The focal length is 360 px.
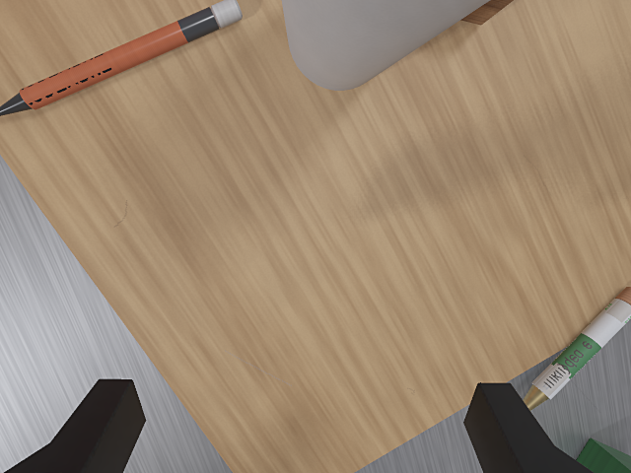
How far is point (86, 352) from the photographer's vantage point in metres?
0.175

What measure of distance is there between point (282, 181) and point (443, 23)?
0.103 m

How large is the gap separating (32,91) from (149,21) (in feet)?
0.184

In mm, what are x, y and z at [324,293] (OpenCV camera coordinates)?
(5, 29, 180)

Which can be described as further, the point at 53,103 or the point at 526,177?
the point at 526,177

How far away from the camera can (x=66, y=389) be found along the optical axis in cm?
17.7

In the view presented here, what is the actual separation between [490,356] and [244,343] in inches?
5.28

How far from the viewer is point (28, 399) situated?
0.176 metres

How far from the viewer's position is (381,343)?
0.617 ft

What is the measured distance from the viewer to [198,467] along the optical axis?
0.191 metres

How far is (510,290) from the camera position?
191 millimetres

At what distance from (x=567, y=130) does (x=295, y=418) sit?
0.673 ft

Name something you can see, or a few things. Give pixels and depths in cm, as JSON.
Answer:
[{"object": "marker", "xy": [581, 350], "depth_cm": 19.1}, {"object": "pen", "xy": [123, 57], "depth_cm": 14.7}]

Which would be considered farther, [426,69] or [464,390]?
[464,390]

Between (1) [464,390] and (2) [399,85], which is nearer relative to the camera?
(2) [399,85]

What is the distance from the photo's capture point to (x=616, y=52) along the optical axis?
0.178 metres

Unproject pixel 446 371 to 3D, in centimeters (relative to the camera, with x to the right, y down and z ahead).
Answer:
(7.1, 7.4, 19.5)

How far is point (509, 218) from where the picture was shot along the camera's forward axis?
18.5cm
